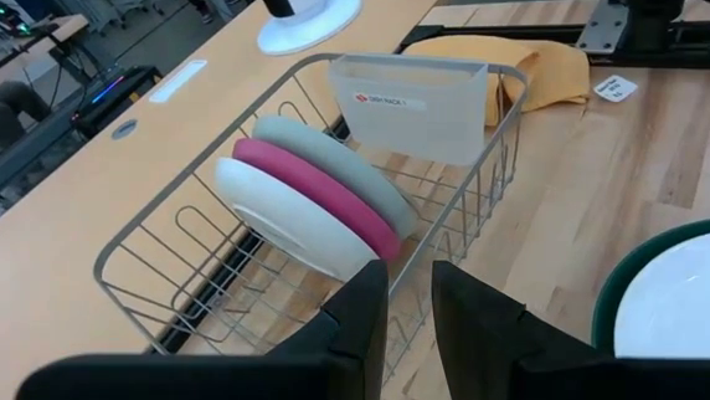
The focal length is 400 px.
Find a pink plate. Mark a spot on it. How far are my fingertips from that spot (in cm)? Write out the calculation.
Where the fingertips would meet: pixel (408, 280), depth: about 11.0 cm
Pink plate: pixel (256, 152), depth: about 34.1 cm
Forward = object depth - fingertip depth = 34.1 - 11.0 = 23.1 cm
Right of the fingertips: about -10.8 cm
Down from the fingertips: about -6.8 cm
Total distance = sqrt(forward^2 + right^2 + down^2) = sqrt(23.1^2 + (-10.8)^2 + (-6.8)^2) = 26.4 cm
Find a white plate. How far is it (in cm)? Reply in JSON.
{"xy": [692, 307], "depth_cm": 31.1}
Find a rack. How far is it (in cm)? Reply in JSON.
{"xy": [214, 293], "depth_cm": 51.8}
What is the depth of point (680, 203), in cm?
39.3
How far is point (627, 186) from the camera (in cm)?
42.4
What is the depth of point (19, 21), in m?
2.090
